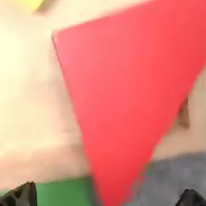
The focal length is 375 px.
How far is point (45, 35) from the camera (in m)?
0.130
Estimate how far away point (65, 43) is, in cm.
11.9
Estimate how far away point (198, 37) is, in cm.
12.1
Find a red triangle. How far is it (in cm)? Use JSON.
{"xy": [142, 77], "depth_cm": 12.4}
